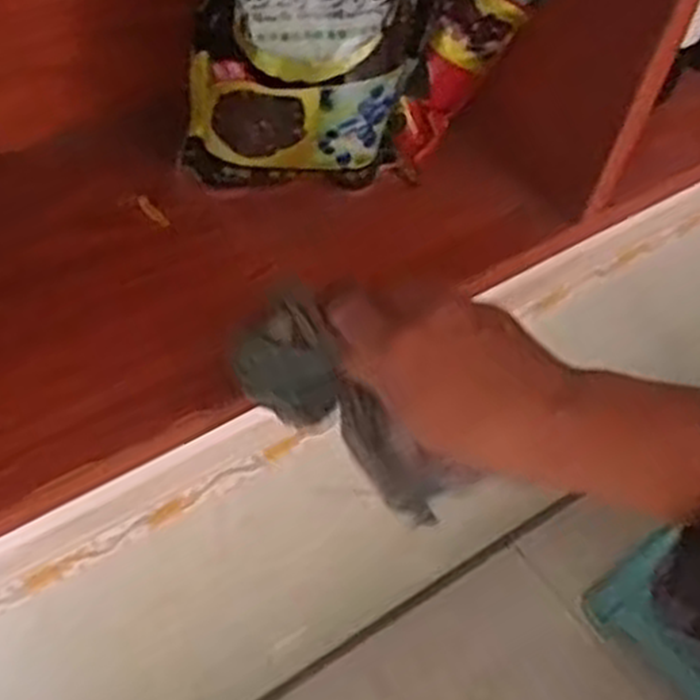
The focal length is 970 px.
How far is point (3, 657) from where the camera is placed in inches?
57.95

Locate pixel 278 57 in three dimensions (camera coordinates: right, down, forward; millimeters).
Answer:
(-39, -158, 514)

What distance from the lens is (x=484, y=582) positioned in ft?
7.084

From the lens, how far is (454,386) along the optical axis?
42.4cm

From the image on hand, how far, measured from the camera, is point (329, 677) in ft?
6.810

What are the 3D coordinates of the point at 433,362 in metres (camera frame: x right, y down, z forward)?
(0.036, 0.005, 0.425)

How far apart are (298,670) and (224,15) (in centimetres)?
138.9

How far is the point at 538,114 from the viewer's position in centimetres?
63.3

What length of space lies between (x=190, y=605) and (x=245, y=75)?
4.007 feet

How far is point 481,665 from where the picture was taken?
2.140 meters

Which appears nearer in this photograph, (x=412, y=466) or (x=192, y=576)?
(x=412, y=466)

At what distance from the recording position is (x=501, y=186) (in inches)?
25.94

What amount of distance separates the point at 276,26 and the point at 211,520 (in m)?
1.172

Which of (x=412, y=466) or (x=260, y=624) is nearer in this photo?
(x=412, y=466)

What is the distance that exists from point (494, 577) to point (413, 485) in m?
1.753

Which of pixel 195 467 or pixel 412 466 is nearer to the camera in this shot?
pixel 412 466

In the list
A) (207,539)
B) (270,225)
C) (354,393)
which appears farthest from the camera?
(207,539)

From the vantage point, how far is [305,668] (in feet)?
5.608

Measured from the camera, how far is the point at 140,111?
1.902 feet

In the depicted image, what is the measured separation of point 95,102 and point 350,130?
0.155 meters

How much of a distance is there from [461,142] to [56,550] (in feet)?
2.220

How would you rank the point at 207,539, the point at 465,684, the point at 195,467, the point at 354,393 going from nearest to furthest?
1. the point at 354,393
2. the point at 195,467
3. the point at 207,539
4. the point at 465,684

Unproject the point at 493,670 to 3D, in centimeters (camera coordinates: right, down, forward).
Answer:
(29.9, 67.3, 213.6)
